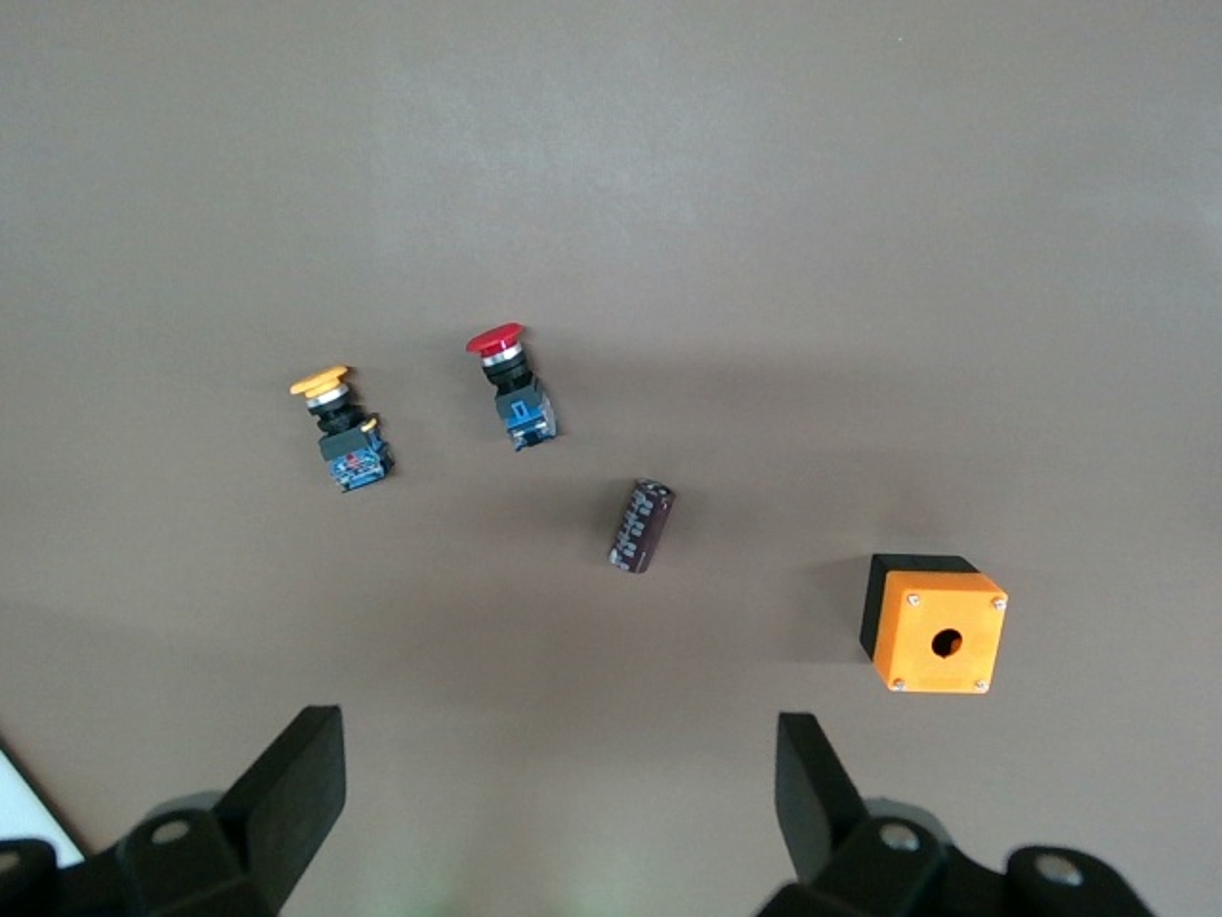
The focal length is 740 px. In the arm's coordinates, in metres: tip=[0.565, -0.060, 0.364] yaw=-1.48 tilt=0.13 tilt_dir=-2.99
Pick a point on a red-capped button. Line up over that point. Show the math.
Red-capped button: at (493, 342)
Going straight down, the gripper lands at: (590, 418)
Error right in the image ≈ -0.060 m
Error up in the image ≈ 0.057 m
Image right, in the arm's axes = (cos(yaw), sin(yaw)) = (cos(-1.48), sin(-1.48)) = (0.091, -0.996)
Image up, in the arm's axes = (-sin(yaw), cos(yaw)) = (0.996, 0.091)
Move = error right · image right + error up · image up = -0.060 · (0.091, -0.996) + 0.057 · (0.996, 0.091) = (0.051, 0.065) m
Target = tip + move = (0.565, -0.060) + (0.051, 0.065) = (0.616, 0.005) m
Distance to move = √(0.051² + 0.065²) = 0.083 m
Already lined up (within 0.02 m)? 0.083 ≥ 0.02, so no
